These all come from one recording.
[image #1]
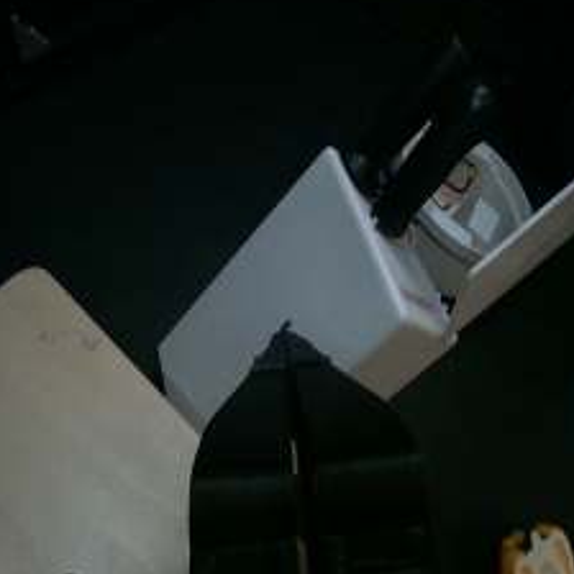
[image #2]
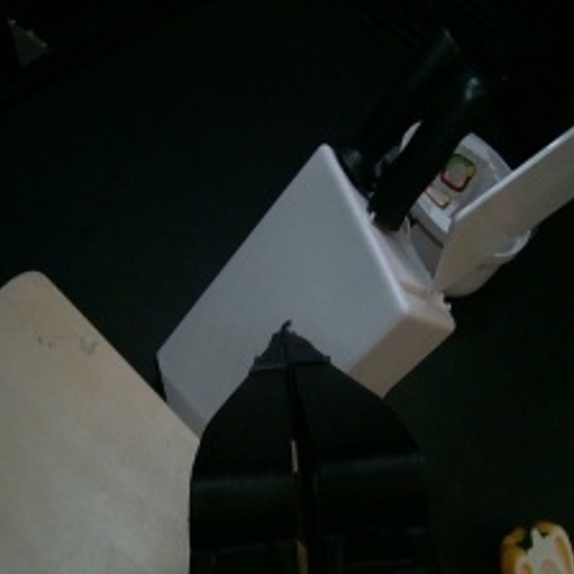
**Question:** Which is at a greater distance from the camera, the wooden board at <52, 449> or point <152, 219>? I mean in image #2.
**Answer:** Farther: point <152, 219>

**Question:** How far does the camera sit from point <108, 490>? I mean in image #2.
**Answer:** The depth is 121 millimeters.

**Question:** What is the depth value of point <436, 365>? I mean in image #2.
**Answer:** 322 millimeters, roughly.

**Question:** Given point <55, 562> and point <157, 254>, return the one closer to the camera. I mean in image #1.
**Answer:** Point <55, 562> is closer.

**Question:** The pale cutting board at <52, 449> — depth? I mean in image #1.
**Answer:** 120 millimeters from the camera.

